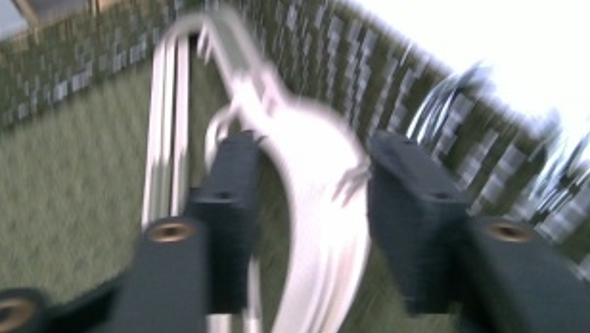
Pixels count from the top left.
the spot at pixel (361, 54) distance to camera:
0.203m
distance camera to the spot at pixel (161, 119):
0.302m
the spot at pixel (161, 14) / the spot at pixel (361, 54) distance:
0.195m
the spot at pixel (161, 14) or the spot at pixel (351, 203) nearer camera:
the spot at pixel (351, 203)
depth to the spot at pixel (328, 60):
0.231m
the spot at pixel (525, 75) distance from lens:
0.323m
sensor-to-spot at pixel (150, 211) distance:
0.262m
